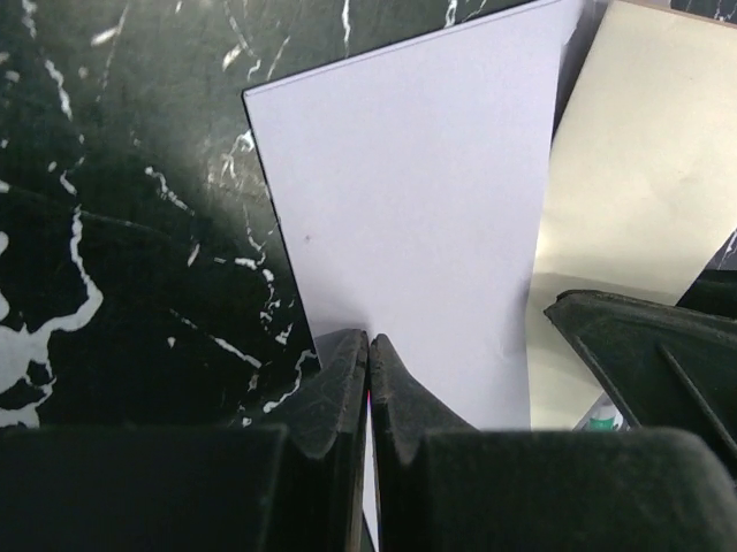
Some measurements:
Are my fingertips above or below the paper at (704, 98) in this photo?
Below.
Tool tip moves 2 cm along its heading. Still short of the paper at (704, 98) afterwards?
Yes.
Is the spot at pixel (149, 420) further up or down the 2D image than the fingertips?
Down.
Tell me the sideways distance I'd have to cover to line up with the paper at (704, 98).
Right: 9.4 cm.
